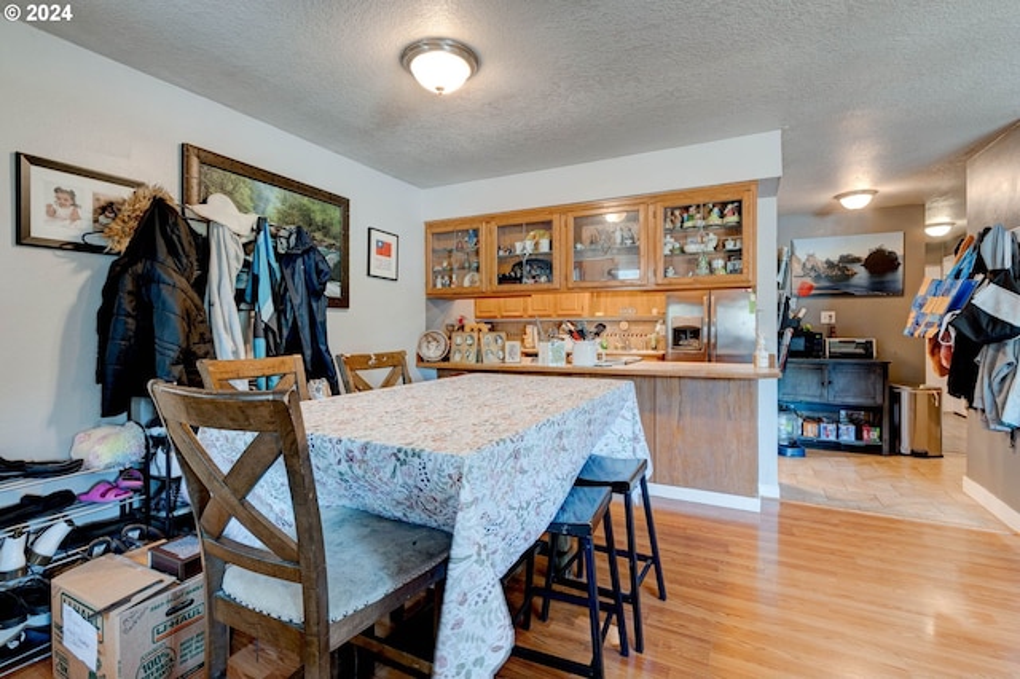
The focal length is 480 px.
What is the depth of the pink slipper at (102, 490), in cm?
194.3
